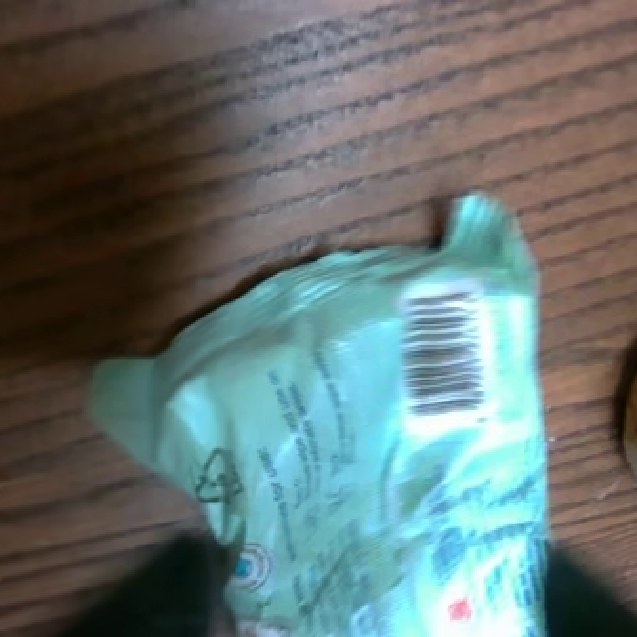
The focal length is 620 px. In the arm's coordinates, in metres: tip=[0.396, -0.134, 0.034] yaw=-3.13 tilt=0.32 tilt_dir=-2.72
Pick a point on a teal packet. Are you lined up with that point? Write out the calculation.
Teal packet: at (336, 409)
Spot straight below the gripper: (364, 564)
Error right in the image ≈ -0.002 m
Error up in the image ≈ 0.023 m
Image right, in the arm's axes = (cos(yaw), sin(yaw)) = (cos(-3.13), sin(-3.13)) = (-1.000, -0.012)
Image up, in the arm's axes = (-sin(yaw), cos(yaw)) = (0.012, -1.000)
Move = error right * image right + error up * image up = -0.002 * (-1.000, -0.012) + 0.023 * (0.012, -1.000) = (0.002, -0.023) m
Goal = tip + move = (0.396, -0.134) + (0.002, -0.023) = (0.398, -0.157) m
Length of the move = sqrt(0.002^2 + (-0.023)^2) = 0.023 m
Lined up (within 0.02 m)? 0.023 >= 0.02, so no
